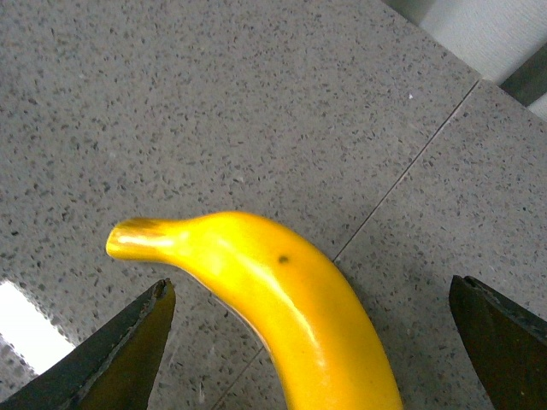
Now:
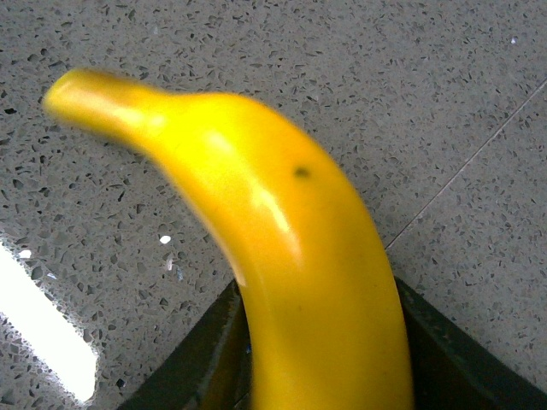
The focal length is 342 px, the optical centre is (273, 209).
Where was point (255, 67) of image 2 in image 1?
[190, 165]
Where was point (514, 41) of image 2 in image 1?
[411, 96]
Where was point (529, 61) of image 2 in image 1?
[427, 110]
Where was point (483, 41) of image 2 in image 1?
[383, 102]
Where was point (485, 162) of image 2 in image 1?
[394, 204]
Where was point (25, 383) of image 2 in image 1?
out of view
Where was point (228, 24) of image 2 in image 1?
[167, 136]
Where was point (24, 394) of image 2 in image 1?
out of view
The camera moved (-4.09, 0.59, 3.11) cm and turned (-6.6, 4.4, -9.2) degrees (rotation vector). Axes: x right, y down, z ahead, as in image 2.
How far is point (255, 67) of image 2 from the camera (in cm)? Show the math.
Same point in image 1: (190, 165)
Lens distortion: small
Without the rotation = (190, 165) rotated by (6.6, -4.4, 9.2) degrees = (171, 107)
Parallax in x = 171 - 255 = -84 px
Pixels from centre = 171 - 273 = -102 px
Depth = (focal length × move right - pixels from centre × move ahead) / parallax = (342 × (-4.09) - (-102) × 3.11) / (-84) = (-1398.78 - (-317.22)) / (-84) = -1081.56 / (-84) = 12.9 cm
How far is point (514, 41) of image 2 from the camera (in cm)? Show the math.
Same point in image 1: (411, 96)
Lens distortion: small
Without the rotation = (411, 96) rotated by (6.6, -4.4, 9.2) degrees = (406, 77)
Parallax in x = 406 - 514 = -108 px
Pixels from centre = 406 - 273 = 133 px
Depth = (focal length × move right - pixels from centre × move ahead) / parallax = (342 × (-4.09) - 133 × 3.11) / (-108) = (-1398.78 - 413.63) / (-108) = -1812.41 / (-108) = 16.8 cm
